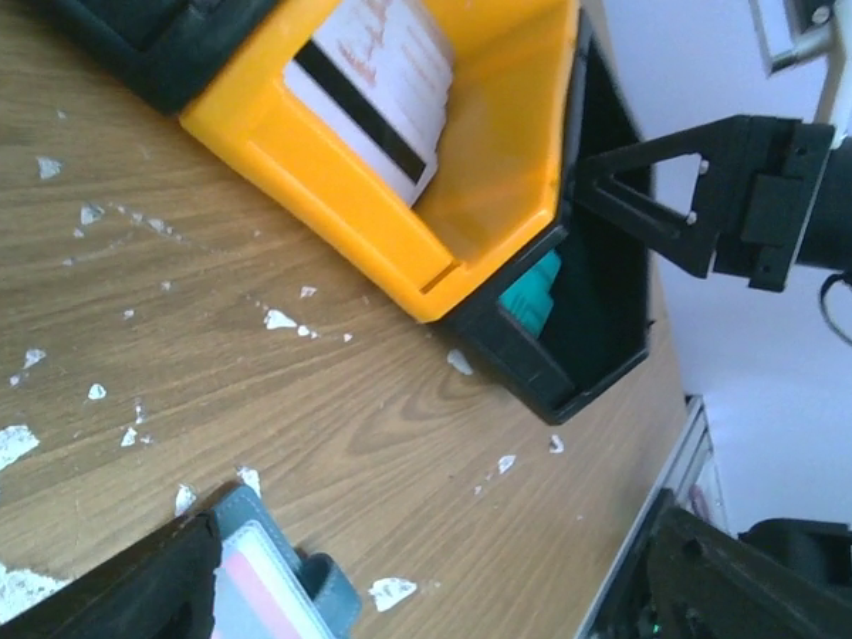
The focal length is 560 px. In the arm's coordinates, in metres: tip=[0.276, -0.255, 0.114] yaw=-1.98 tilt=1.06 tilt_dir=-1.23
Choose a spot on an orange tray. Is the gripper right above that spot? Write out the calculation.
Orange tray: pixel (345, 199)
Spot straight below the gripper: (138, 512)
Gap right in the picture ≈ 0.041 m
Gap up in the picture ≈ 0.099 m
Picture right, in the arm's axes = (cos(yaw), sin(yaw)) = (cos(-1.98), sin(-1.98)) = (-0.398, -0.917)
Picture up, in the arm's axes = (-sin(yaw), cos(yaw)) = (0.917, -0.398)
Move = gap right × picture right + gap up × picture up = 0.041 × (-0.398, -0.917) + 0.099 × (0.917, -0.398) = (0.074, -0.077) m
Goal = tip + move = (0.276, -0.255) + (0.074, -0.077) = (0.350, -0.332) m
Distance to move = √(0.074² + (-0.077)²) = 0.107 m
Lined up (within 0.02 m)? 0.107 ≥ 0.02, so no
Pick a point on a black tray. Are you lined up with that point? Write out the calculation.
Black tray: pixel (537, 375)
Spot straight below the gripper: (138, 512)
Gap right in the picture ≈ 0.173 m
Gap up in the picture ≈ 0.053 m
Picture right, in the arm's axes = (cos(yaw), sin(yaw)) = (cos(-1.98), sin(-1.98)) = (-0.398, -0.917)
Picture up, in the arm's axes = (-sin(yaw), cos(yaw)) = (0.917, -0.398)
Move = gap right × picture right + gap up × picture up = 0.173 × (-0.398, -0.917) + 0.053 × (0.917, -0.398) = (-0.020, -0.180) m
Goal = tip + move = (0.276, -0.255) + (-0.020, -0.180) = (0.256, -0.435) m
Distance to move = √((-0.020)² + (-0.180)²) = 0.181 m
Lined up (within 0.02 m)? 0.181 ≥ 0.02, so no
